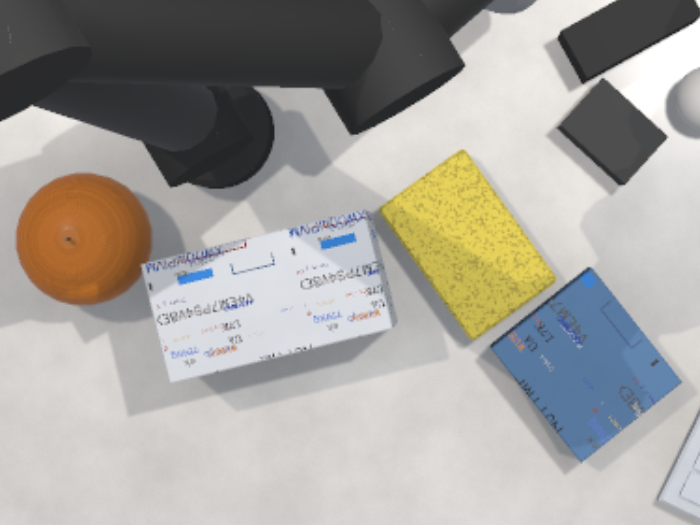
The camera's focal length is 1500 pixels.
The range offset of the block seen at <613, 131> beyond the point at <370, 111> is 32 cm.
Of the point at <122, 19> and the point at <613, 169>, nearest the camera position is the point at <122, 19>.
The camera sees the point at <398, 139> at a depth of 95 cm.
The block seen at <613, 131> and the point at <398, 139> are 14 cm apart.
